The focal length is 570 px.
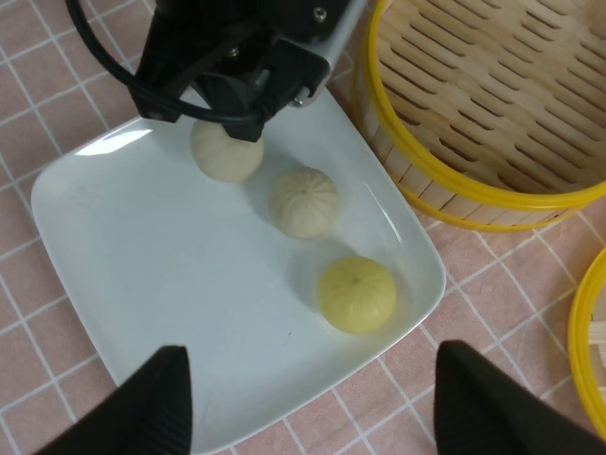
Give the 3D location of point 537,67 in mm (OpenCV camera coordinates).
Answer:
(187, -127, 467)

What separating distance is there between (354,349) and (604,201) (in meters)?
0.237

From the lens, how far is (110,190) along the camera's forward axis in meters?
0.430

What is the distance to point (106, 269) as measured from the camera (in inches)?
16.21

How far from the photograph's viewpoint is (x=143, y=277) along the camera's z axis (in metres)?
0.413

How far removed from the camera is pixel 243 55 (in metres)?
0.283

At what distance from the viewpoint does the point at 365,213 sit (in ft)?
1.442

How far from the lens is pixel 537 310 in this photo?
433mm

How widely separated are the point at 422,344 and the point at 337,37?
237 mm

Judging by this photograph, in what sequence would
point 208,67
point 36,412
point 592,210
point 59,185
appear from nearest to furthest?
point 208,67 → point 36,412 → point 59,185 → point 592,210

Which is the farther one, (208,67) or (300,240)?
(300,240)

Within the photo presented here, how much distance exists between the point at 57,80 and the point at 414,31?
0.946 ft

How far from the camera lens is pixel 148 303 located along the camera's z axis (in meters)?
0.407

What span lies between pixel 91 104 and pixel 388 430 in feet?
1.098

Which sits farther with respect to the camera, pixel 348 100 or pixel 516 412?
pixel 348 100

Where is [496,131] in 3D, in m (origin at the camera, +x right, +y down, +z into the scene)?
(0.148, -0.073, 0.446)

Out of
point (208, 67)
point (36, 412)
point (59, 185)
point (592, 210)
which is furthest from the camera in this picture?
point (592, 210)

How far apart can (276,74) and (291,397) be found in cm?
22.0

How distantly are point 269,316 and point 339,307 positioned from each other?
58 mm

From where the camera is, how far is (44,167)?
0.435m

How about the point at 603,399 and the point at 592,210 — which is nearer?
the point at 603,399

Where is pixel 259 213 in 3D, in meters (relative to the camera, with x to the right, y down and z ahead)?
(-0.033, -0.010, 0.434)

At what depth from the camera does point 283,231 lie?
416 millimetres
